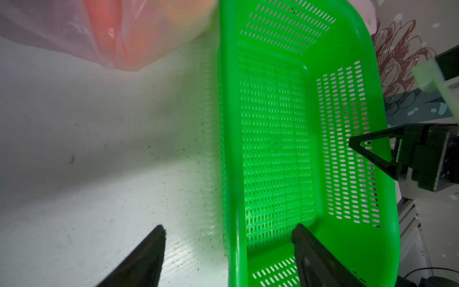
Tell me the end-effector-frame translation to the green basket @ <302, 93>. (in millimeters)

right by 145 mm, up by 24 mm and forward by 253 mm

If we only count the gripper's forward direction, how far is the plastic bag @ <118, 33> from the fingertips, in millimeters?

89 mm

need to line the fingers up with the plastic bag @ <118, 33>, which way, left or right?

left

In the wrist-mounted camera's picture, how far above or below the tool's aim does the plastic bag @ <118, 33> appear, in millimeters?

up by 101 mm

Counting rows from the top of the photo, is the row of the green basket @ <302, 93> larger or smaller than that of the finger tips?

smaller

